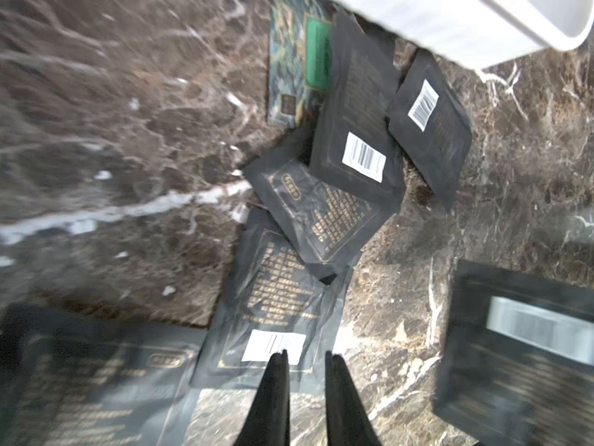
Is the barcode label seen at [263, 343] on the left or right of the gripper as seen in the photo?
left
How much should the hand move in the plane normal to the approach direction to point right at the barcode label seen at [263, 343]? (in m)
left by 0.028 / down by 0.032
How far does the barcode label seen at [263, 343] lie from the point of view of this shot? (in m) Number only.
0.142
